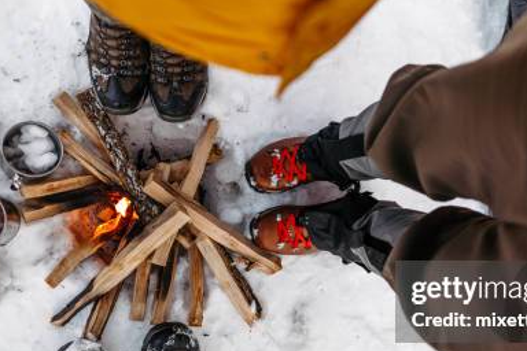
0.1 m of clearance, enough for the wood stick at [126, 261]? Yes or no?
Yes
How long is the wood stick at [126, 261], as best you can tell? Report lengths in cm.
About 33.5 cm
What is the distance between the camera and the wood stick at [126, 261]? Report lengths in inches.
About 60.8 in
